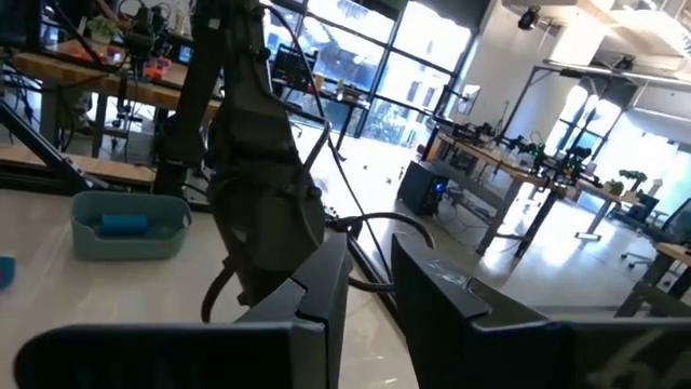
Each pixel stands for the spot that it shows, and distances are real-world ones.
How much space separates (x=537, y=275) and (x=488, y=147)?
1.358m

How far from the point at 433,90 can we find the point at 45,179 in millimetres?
5205

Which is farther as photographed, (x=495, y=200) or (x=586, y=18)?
(x=586, y=18)

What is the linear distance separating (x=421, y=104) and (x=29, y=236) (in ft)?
17.092

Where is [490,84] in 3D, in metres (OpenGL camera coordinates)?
(2.161, 1.560, -5.148)

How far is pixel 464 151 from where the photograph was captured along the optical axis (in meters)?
3.763

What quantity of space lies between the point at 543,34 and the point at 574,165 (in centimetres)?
277.5

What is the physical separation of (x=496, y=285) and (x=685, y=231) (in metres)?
3.667

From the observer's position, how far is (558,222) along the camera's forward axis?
4836 mm

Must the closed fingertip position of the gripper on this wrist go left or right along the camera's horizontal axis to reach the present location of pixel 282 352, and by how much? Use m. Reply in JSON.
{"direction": "left", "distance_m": 0.017}

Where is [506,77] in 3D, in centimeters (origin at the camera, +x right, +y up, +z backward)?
(240.0, 167.2, -514.3)

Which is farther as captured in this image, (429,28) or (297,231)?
(429,28)

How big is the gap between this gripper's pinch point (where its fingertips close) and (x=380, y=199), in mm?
3665

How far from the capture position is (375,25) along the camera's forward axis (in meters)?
4.726

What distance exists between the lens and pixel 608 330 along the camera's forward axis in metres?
0.036

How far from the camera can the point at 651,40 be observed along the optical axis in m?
4.647

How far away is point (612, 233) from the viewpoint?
493.4 cm

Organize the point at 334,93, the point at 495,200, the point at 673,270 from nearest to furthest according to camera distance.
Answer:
the point at 673,270
the point at 495,200
the point at 334,93

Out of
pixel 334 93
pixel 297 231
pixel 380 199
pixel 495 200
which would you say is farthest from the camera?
pixel 334 93

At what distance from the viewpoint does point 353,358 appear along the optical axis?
479mm

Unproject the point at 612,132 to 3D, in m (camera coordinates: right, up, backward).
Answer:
(3.691, 0.804, -4.776)

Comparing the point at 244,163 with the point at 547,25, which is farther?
the point at 547,25

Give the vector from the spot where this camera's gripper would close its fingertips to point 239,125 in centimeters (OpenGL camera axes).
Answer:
(-10.3, 7.6, -20.3)

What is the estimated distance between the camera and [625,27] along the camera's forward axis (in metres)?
4.704

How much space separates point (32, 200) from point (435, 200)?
348.9cm

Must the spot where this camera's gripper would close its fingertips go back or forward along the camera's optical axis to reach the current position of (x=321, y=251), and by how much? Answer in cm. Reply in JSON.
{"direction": "back", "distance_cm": 1.9}

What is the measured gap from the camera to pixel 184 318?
444mm
